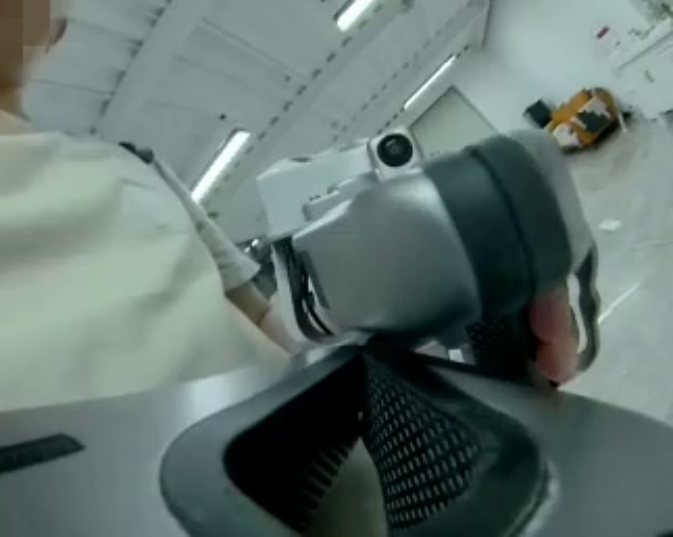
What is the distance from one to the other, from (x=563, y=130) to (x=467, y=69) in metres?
2.164

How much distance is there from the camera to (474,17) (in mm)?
3445

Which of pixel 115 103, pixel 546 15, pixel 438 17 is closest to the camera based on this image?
pixel 115 103

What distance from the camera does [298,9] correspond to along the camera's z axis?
6.473 feet

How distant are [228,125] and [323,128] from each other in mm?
1922

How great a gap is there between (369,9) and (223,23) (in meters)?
1.651

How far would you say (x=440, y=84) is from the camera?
15.097 ft

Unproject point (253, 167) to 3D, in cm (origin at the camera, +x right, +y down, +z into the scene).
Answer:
(-103.4, -120.3, 365.5)

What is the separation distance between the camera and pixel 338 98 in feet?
12.643

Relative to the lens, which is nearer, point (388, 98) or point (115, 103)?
point (115, 103)

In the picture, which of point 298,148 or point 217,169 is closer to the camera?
point 217,169

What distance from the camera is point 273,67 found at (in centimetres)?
247.2

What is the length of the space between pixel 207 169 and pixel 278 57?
4.032 ft

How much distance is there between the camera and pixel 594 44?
2.203m

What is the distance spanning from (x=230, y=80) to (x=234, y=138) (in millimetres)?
509

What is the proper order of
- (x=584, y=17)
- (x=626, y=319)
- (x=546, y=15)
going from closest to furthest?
1. (x=626, y=319)
2. (x=584, y=17)
3. (x=546, y=15)

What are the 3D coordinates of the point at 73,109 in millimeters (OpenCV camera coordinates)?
(-1724, -924, 1541)

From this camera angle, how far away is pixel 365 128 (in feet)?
15.679

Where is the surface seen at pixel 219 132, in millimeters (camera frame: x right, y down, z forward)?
(-1189, -1317, 2854)

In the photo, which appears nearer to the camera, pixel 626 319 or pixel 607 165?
pixel 626 319

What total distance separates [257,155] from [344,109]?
1630 millimetres

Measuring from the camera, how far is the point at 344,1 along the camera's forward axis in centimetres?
215.0

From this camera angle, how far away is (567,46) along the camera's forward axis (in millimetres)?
2821
